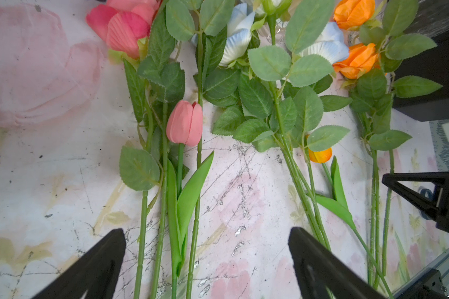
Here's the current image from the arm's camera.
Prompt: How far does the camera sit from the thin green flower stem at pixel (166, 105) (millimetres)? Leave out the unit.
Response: 188

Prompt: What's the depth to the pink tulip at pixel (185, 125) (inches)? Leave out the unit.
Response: 6.8

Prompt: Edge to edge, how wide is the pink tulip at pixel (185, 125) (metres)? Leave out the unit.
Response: 0.035

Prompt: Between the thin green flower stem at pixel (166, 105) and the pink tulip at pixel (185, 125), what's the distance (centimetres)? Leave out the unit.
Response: 3.5

